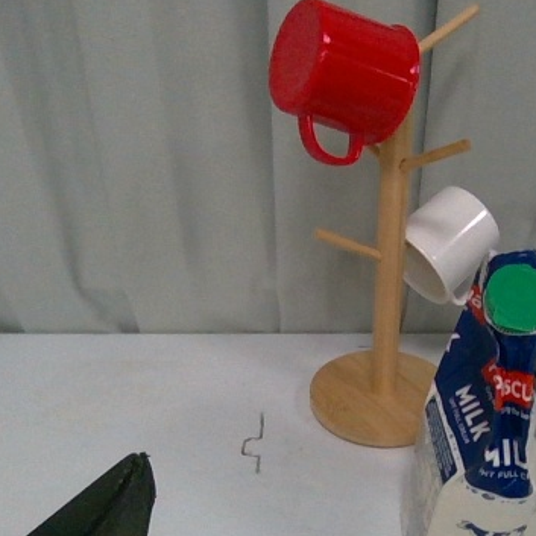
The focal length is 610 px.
Q: 20 centimeters forward along the gripper axis — would that still leave it short of the cup near 345,69?
A: Yes
Q: According to the camera on the gripper, do we move up or down to point at the cup near 345,69? Use a full sentence.
A: Aiming the end effector at the cup near 345,69 requires, in the camera image, a move up.
Q: What side-to-side motion aligns the claw with the cup near 345,69? Use a full sentence.
A: In the left-right direction, the cup near 345,69 is displaced from the claw by 0.2 centimeters to the left.
